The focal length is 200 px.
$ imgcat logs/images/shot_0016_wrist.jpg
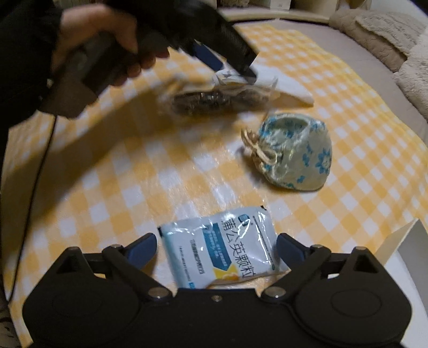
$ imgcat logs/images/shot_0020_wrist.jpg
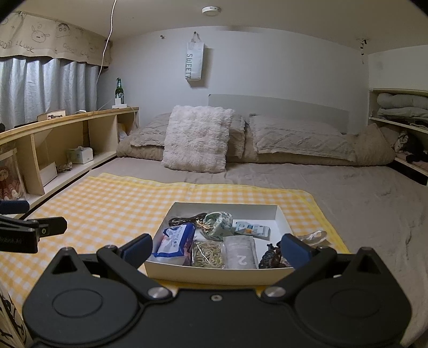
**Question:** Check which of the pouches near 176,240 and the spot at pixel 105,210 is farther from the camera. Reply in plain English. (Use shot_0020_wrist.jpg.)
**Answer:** I'd go with the spot at pixel 105,210.

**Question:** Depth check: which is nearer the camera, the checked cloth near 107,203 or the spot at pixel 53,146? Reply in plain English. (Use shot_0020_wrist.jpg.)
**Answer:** The checked cloth near 107,203 is in front.

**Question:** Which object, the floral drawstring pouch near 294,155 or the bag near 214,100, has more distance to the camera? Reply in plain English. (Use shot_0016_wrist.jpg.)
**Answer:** The bag, I'd say.

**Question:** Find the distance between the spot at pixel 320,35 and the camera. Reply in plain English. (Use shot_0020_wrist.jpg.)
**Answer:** Estimated at 41.6 in.

